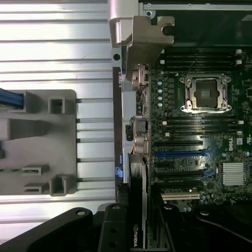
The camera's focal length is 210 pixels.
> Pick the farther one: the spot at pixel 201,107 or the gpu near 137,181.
spot at pixel 201,107
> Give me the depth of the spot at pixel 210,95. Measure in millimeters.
400
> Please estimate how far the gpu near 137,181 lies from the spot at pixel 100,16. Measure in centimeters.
37.6
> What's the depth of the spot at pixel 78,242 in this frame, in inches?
3.8
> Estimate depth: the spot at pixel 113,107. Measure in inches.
15.8
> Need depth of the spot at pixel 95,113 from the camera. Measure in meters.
0.417
